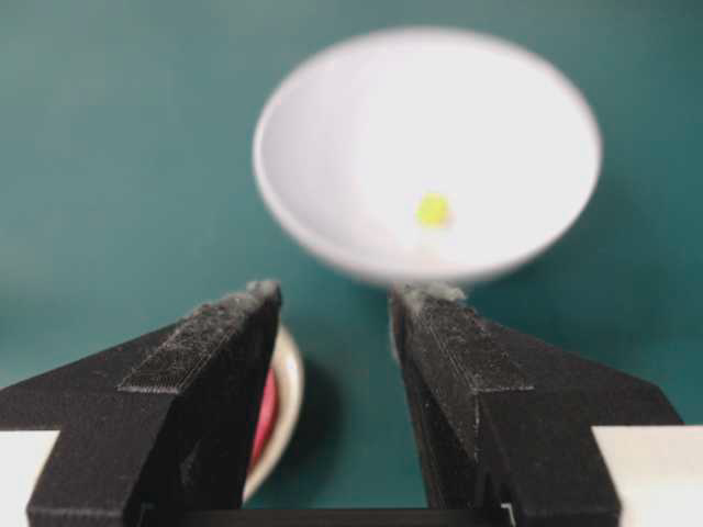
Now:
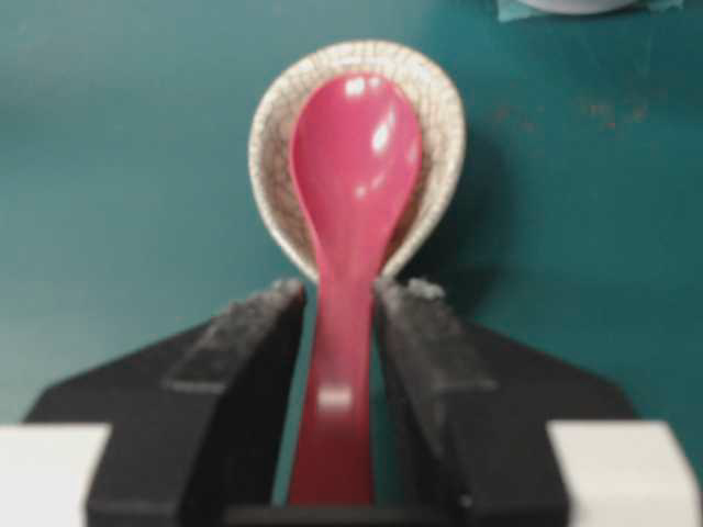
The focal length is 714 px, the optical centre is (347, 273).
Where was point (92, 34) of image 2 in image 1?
[57, 264]
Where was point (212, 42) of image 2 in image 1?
[147, 283]
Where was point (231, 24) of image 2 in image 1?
[163, 268]
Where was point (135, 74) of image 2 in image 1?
[87, 306]
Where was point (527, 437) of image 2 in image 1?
on the gripper
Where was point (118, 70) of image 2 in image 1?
[74, 301]
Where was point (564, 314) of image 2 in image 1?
out of view
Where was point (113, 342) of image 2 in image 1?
out of view
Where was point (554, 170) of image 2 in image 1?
[374, 426]
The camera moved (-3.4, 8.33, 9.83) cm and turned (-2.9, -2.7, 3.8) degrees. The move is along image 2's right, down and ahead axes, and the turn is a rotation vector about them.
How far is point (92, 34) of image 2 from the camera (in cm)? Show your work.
Match in image 1: (57, 264)
Lens distortion: small
With the camera's turn undone = (57, 264) rotated by (2.9, 2.7, -3.8) degrees = (94, 246)
Disparity in y = 246 - 34 = 212 px
Pixels from centre = 246 - 273 = -27 px
Depth = (focal length * move down - pixels from centre * move ahead) / disparity = (714 * 8.33 - (-27) * 9.83) / 212 = (5947.62 - (-265.41)) / 212 = 6213.03 / 212 = 29.3 cm
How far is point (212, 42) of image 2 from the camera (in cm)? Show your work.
Match in image 1: (147, 283)
Lens distortion: small
With the camera's turn undone = (147, 283) rotated by (2.9, 2.7, -3.8) degrees = (183, 259)
Disparity in y = 259 - 42 = 217 px
Pixels from centre = 259 - 273 = -14 px
Depth = (focal length * move down - pixels from centre * move ahead) / disparity = (714 * 8.33 - (-14) * 9.83) / 217 = (5947.62 - (-137.62)) / 217 = 6085.24 / 217 = 28.0 cm
